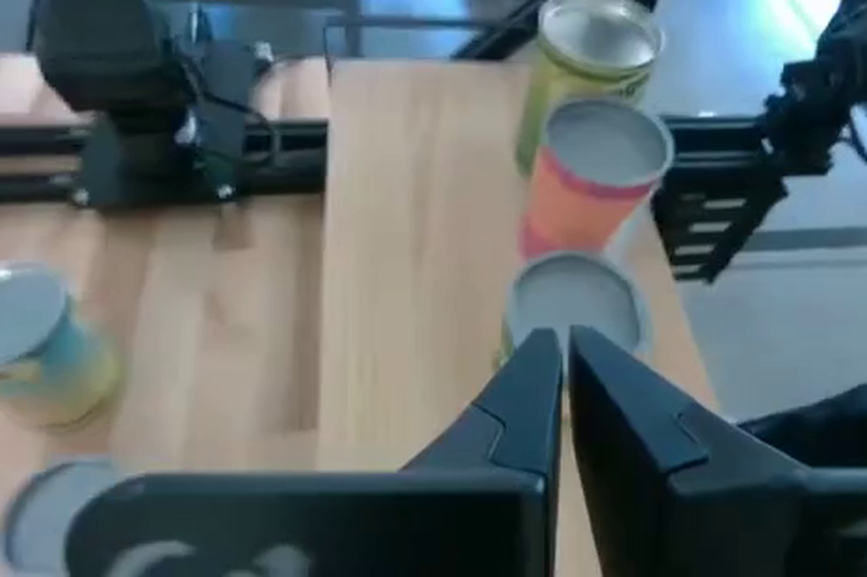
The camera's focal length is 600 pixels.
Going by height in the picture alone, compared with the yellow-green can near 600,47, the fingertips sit lower.
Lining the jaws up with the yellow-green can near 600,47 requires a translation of 35 mm to the right and 48 mm up.
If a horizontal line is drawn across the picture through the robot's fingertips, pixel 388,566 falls below it.
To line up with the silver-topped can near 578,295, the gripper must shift right.
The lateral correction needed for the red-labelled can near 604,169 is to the right.
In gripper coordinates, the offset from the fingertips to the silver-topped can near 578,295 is 20 mm to the right, 54 mm down and 145 mm forward.
